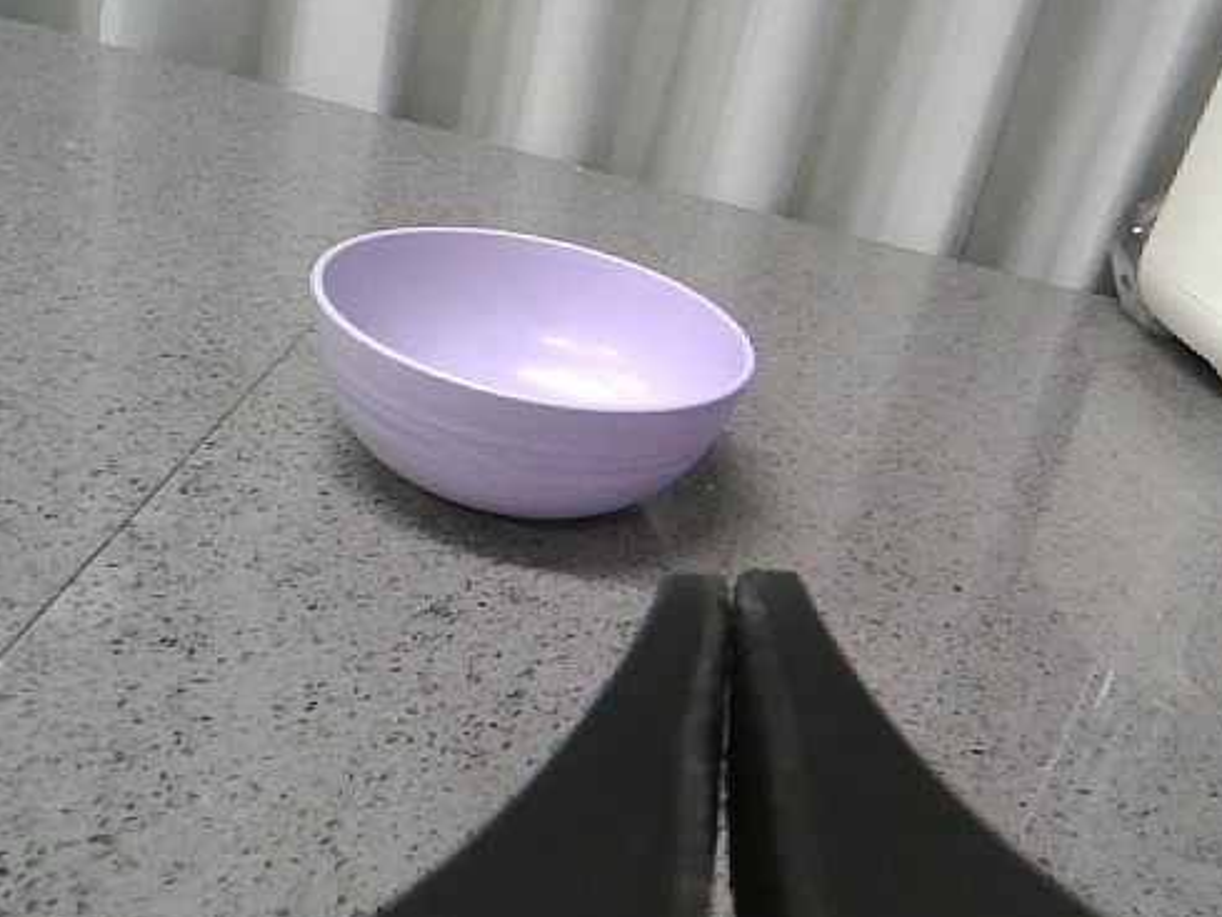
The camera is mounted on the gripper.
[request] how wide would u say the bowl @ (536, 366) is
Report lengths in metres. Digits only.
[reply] 0.12
